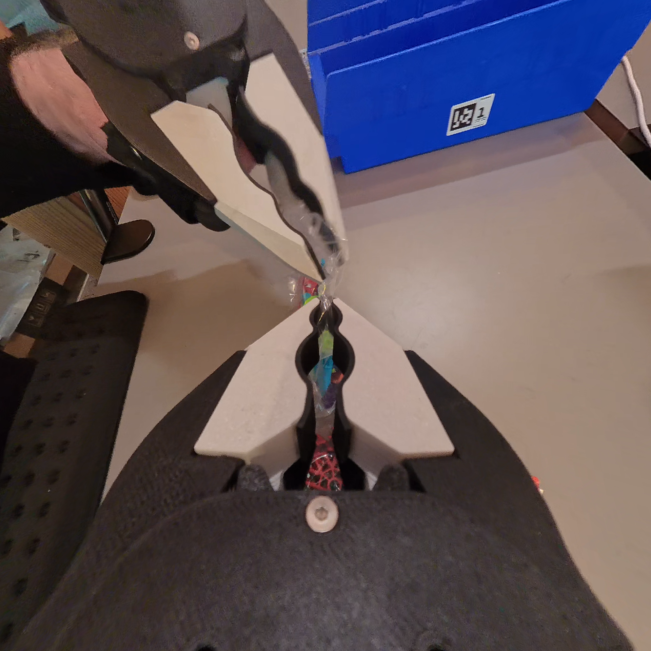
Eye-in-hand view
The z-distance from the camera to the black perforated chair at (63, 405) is 24.1 cm.
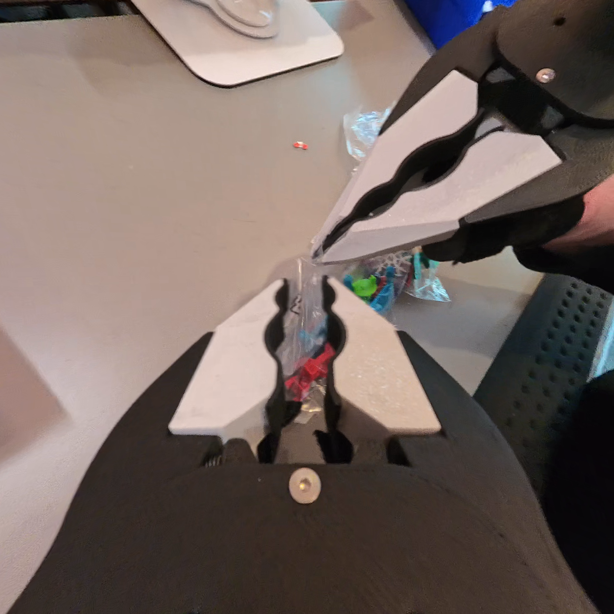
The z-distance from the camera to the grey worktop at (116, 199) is 19.5 cm.
